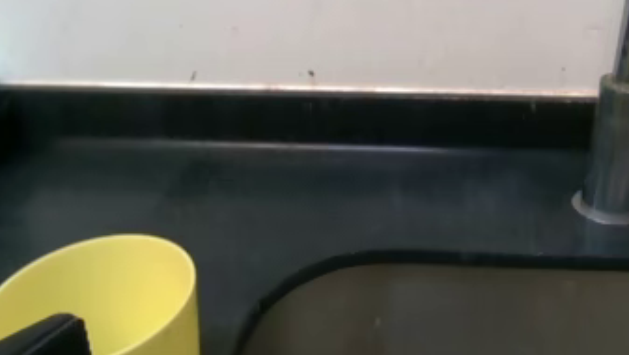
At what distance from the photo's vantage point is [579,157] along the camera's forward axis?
505mm

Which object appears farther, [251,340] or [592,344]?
[592,344]

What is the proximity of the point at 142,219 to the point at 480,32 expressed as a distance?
30.5 cm

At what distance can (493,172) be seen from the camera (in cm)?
49.1

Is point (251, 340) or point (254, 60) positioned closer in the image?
point (251, 340)

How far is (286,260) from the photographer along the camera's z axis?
0.40 m

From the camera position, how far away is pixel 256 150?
1.820ft

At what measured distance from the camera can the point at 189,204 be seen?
0.48 m

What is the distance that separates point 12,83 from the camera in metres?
0.59

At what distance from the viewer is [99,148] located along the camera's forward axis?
0.57 meters

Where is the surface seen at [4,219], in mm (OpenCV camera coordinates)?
(-223, 30, 473)

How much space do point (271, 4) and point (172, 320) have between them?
33.9 centimetres

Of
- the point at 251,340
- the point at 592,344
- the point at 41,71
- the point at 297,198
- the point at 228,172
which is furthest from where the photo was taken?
the point at 41,71

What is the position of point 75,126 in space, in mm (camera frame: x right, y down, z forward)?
(-216, -48, 585)

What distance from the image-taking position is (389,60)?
1.711 ft

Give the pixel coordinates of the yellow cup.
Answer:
(97, 339)

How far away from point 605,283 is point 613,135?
10.2 cm

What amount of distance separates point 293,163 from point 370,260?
14.9 centimetres
